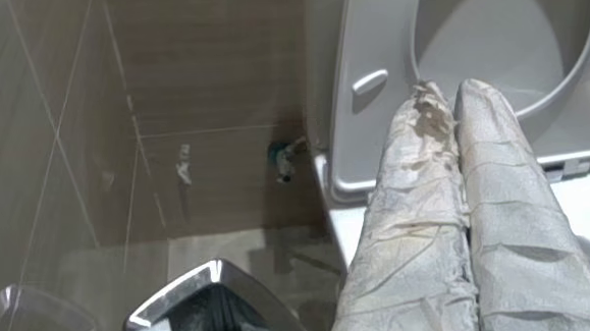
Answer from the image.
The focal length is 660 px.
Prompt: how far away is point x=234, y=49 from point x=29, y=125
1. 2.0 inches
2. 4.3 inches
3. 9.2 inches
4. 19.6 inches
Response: 4

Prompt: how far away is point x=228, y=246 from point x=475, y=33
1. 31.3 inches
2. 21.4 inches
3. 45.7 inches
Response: 1

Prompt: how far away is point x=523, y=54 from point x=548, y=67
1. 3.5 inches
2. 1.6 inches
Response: 2

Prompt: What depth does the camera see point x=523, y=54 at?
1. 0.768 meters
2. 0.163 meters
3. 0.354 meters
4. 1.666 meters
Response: 1

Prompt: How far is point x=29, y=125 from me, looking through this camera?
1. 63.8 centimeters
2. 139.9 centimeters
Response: 1

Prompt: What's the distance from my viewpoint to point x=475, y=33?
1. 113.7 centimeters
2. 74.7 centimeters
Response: 2

